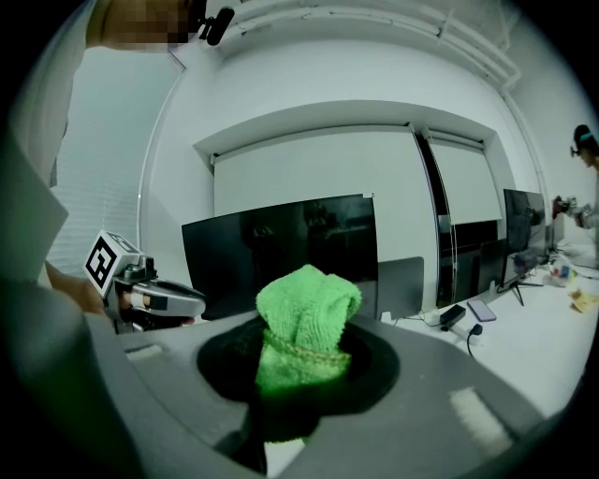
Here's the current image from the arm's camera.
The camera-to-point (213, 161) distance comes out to 80.9 centimeters.
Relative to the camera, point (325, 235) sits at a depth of 35.4 centimeters.
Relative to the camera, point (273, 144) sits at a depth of 74.4 centimeters.
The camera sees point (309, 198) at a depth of 70.6 centimeters.
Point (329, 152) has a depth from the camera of 69.2 centimeters.
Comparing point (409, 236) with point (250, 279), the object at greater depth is point (409, 236).
